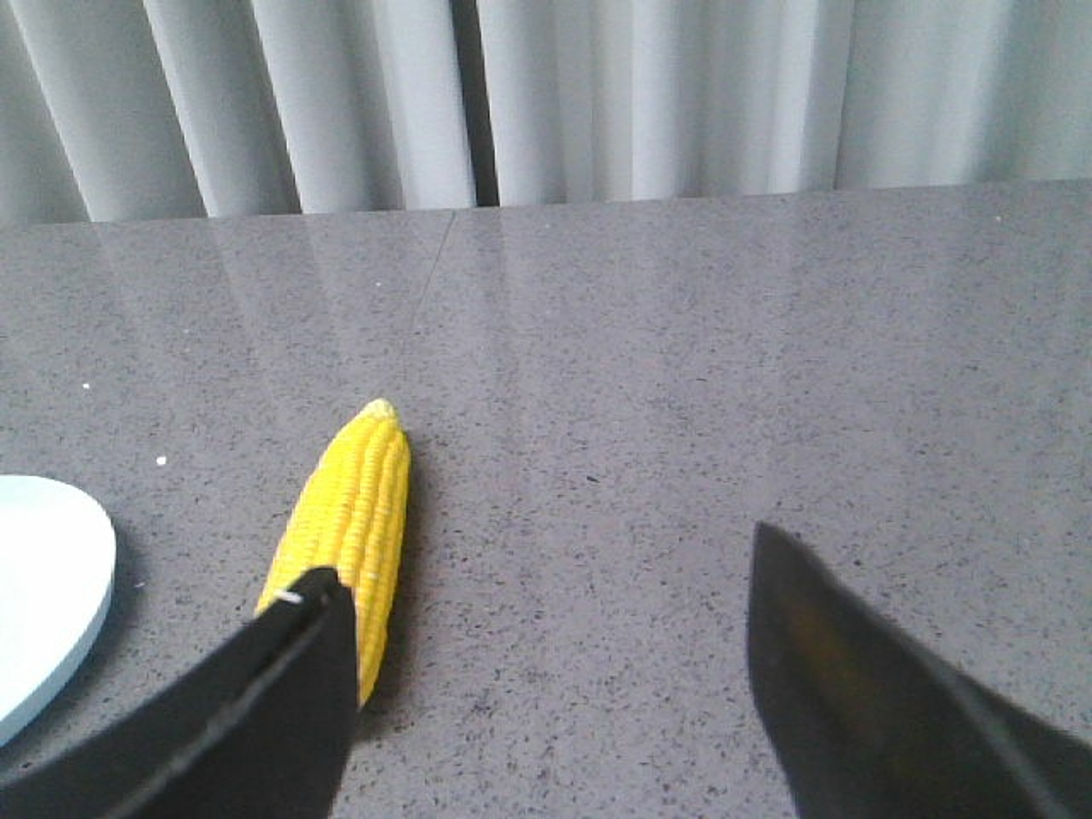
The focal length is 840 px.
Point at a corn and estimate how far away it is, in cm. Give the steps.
Position in the image: (347, 524)
Opposite edges: (286, 530), (397, 558)
Size in the image = √((397 − 286)² + (558 − 530)²) = 114 px
Real size ≈ 4.6 cm
Distance from the camera = focal length × real size / size in the image = 840 × 4.6 / 114 = 33.9 cm
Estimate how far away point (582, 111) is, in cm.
68.7
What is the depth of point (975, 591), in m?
0.346
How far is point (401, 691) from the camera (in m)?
0.325
